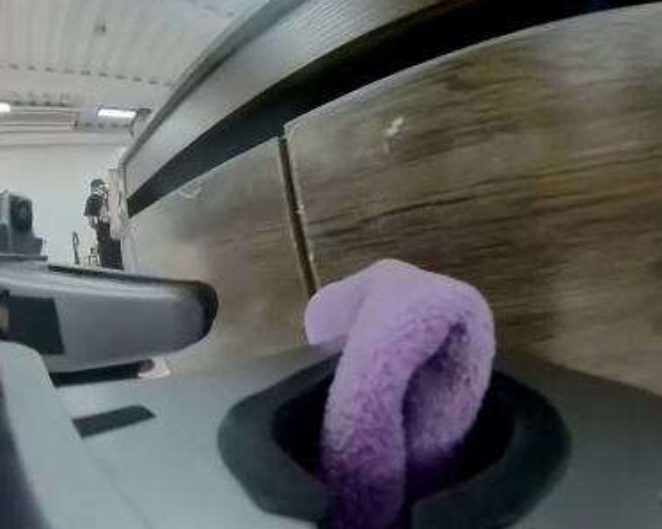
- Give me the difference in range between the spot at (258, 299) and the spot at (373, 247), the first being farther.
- Approximately 7.7 centimetres.
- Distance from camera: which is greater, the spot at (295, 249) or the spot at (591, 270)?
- The spot at (295, 249).
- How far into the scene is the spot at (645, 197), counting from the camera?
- Approximately 5.6 centimetres.
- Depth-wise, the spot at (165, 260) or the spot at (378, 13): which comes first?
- The spot at (378, 13).
